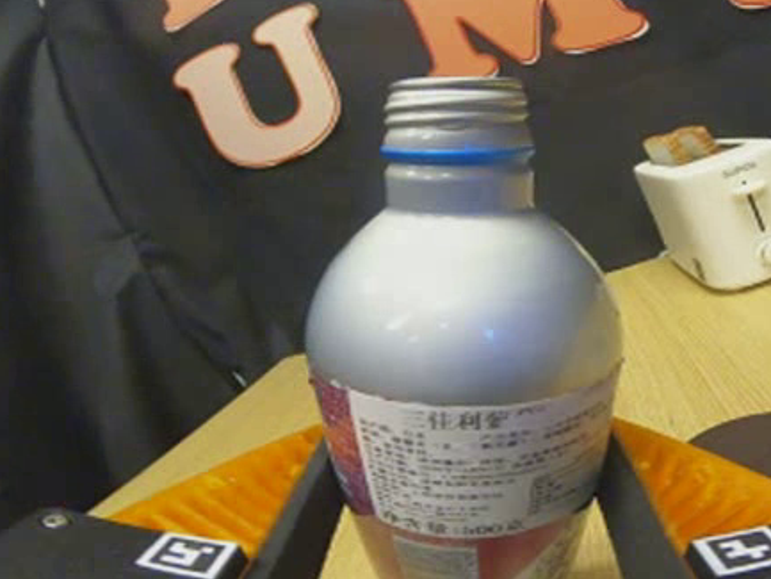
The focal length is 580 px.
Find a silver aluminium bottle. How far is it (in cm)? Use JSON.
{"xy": [463, 310], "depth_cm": 9.6}
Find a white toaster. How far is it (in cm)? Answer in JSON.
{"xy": [725, 198], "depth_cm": 46.0}
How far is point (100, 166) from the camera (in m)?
0.895
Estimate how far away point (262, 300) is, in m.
0.955
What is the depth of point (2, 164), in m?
0.757
